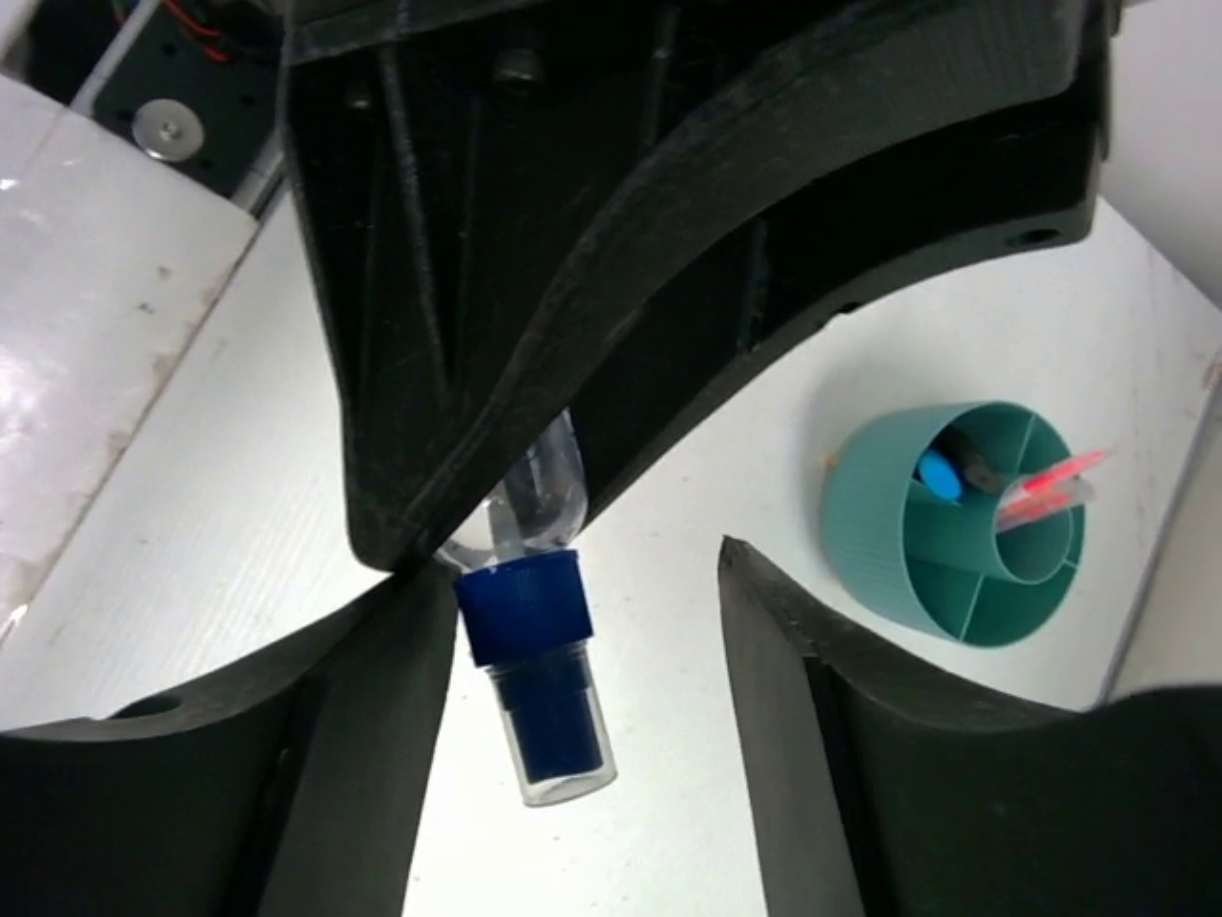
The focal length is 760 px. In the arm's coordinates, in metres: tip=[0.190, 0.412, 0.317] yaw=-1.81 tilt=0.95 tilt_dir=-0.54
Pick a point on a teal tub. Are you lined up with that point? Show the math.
Teal tub: at (883, 520)
Where the gripper would land if lowered vertically: (402, 509)
Gap right in the image ≈ 0.257 m
Gap up in the image ≈ -0.009 m
Image right, in the arm's axes = (cos(yaw), sin(yaw)) = (cos(-1.81), sin(-1.81)) = (-0.237, -0.972)
Image up, in the arm's axes = (-sin(yaw), cos(yaw)) = (0.972, -0.237)
Move = gap right * image right + gap up * image up = 0.257 * (-0.237, -0.972) + (-0.009) * (0.972, -0.237) = (-0.070, -0.248) m
Target = tip + move = (0.190, 0.412) + (-0.070, -0.248) = (0.120, 0.164) m
Distance to move = sqrt((-0.070)^2 + (-0.248)^2) = 0.258 m
Lined up (within 0.02 m)? 0.258 >= 0.02, so no
